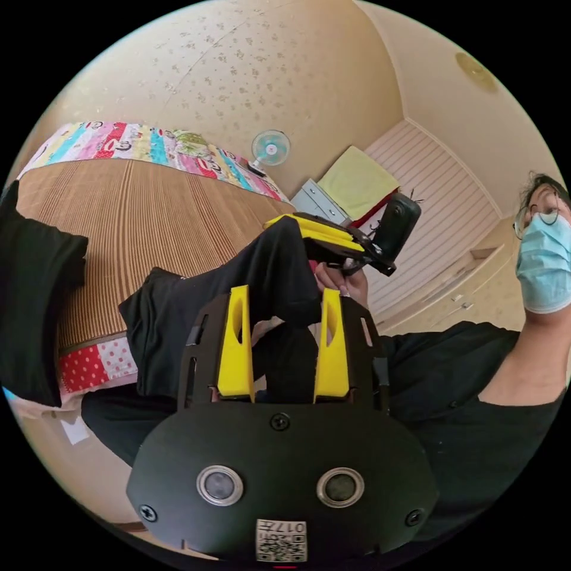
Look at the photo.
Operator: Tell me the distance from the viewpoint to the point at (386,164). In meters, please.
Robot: 2.271m.
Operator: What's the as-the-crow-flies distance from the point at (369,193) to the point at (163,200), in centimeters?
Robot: 280.5cm.
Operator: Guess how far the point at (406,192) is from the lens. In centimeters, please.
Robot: 222.8cm.
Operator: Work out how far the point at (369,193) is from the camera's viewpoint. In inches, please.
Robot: 89.9in.
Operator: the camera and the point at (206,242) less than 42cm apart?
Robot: No.
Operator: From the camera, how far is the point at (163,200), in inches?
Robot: 21.9in.
